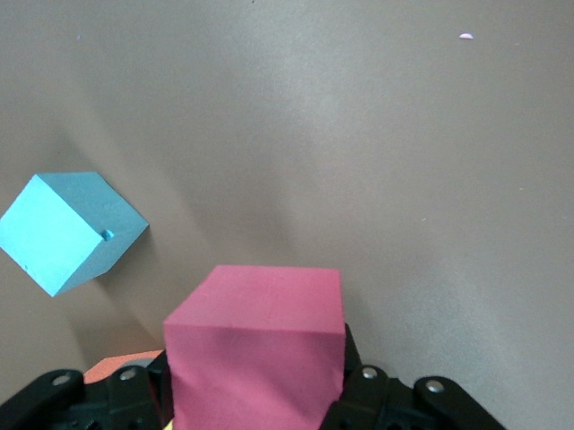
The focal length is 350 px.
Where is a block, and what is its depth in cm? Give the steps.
Position in the image: (256, 338)
Opposite edges: (166, 348), (343, 348)
Size in pixels = 343 - 166 = 177 px
Physical size ~ 5.9 cm
Distance = focal length * physical size / size in pixels = 350 * 5.9 / 177 = 11.7 cm
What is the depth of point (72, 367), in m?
0.31
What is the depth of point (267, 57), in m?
0.25
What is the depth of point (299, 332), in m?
0.11
